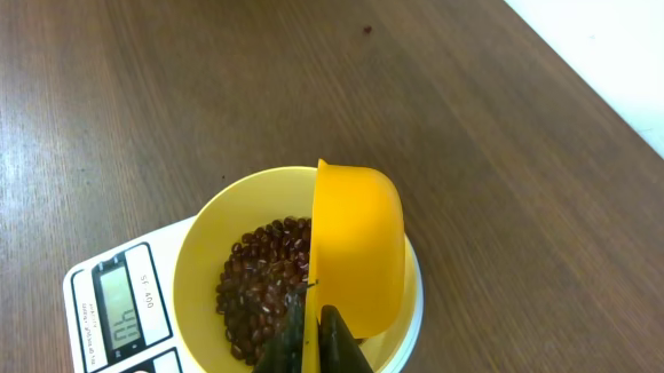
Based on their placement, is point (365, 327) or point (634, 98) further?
point (634, 98)

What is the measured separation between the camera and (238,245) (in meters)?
0.223

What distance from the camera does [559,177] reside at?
0.322 m

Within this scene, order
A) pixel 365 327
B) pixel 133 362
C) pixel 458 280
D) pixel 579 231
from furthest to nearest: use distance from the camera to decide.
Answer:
pixel 579 231 > pixel 458 280 > pixel 133 362 > pixel 365 327

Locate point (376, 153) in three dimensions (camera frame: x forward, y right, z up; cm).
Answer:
(32.2, 3.8, 2.8)

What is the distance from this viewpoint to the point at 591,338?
26.0 centimetres

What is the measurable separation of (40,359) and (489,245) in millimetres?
320

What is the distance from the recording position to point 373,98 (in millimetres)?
351

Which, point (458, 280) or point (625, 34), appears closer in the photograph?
point (458, 280)

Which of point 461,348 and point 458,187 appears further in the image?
point 458,187

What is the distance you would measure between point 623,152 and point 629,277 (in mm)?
120

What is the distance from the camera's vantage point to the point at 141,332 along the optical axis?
0.730 ft

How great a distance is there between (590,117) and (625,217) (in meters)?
0.104

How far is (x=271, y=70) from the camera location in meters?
0.360

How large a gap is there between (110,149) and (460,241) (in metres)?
0.296

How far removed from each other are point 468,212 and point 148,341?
0.808ft

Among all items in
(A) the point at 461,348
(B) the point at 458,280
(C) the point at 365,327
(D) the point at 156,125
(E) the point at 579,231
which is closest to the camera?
(C) the point at 365,327

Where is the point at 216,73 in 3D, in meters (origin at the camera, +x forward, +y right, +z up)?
(0.354, -0.111, 0.109)

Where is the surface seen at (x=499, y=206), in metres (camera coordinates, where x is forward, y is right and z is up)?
(0.305, 0.135, -0.016)

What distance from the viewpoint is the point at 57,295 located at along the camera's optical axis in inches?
9.76

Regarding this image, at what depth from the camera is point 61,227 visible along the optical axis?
0.271 m

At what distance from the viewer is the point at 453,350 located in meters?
0.250

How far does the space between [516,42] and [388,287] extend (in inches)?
14.99
